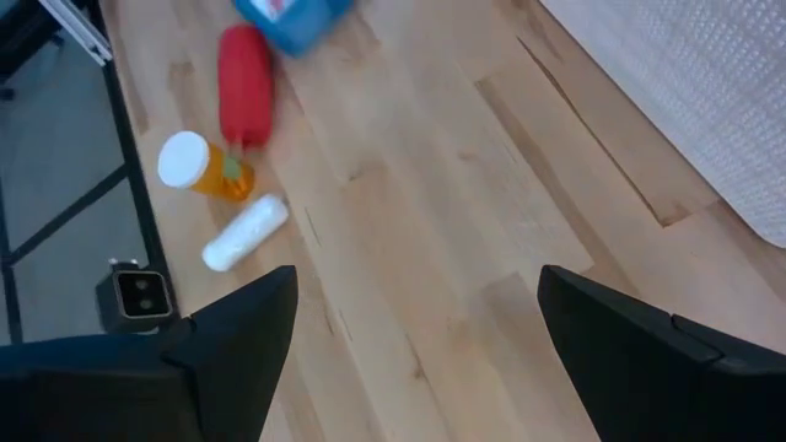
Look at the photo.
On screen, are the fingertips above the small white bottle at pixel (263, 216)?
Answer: no
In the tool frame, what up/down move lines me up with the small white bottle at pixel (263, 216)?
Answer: down: 2.2 inches
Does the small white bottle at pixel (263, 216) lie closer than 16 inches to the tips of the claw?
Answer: yes
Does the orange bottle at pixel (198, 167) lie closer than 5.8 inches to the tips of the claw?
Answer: no
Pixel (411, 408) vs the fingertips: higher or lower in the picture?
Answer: lower
